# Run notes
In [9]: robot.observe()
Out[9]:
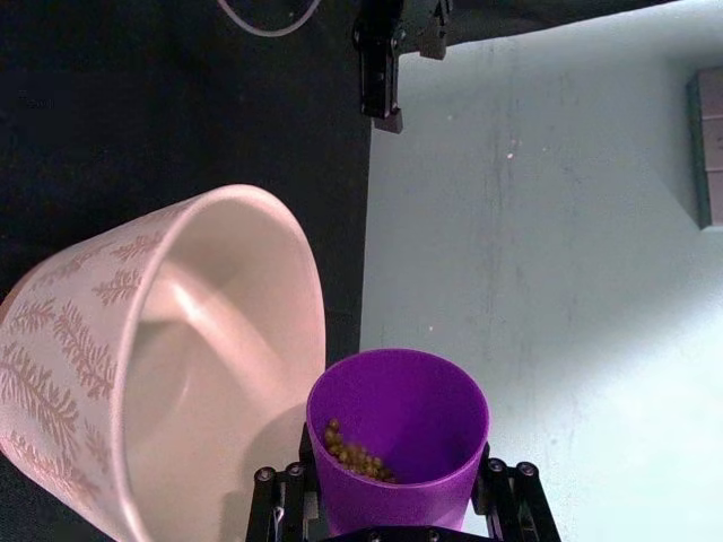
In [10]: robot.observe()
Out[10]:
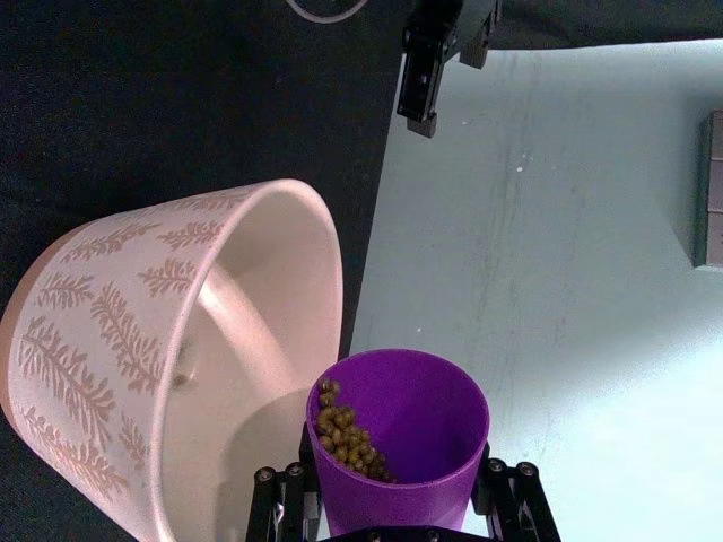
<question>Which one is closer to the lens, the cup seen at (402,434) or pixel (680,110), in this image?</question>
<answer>The cup seen at (402,434)</answer>
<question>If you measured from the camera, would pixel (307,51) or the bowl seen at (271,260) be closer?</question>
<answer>The bowl seen at (271,260)</answer>
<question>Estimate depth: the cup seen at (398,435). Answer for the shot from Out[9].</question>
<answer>0.167 meters</answer>
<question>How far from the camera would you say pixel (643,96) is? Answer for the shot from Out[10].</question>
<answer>0.795 meters</answer>
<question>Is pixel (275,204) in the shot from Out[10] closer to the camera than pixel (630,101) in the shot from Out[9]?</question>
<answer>Yes</answer>
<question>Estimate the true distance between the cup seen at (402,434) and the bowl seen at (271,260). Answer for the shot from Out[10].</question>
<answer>0.097 meters</answer>
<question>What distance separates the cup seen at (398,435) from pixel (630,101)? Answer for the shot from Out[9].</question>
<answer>0.847 meters</answer>
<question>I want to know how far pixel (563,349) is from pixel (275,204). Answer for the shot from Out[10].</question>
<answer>0.716 meters</answer>
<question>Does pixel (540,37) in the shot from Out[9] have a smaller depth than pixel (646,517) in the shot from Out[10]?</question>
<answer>No</answer>
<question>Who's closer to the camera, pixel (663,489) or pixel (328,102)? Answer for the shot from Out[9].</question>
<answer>Pixel (328,102)</answer>
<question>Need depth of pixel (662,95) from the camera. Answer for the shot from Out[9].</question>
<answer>0.764 meters</answer>
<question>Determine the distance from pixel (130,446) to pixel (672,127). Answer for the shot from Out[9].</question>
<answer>0.903 meters</answer>
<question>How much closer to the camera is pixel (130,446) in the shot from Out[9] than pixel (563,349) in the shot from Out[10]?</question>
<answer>0.560 meters</answer>
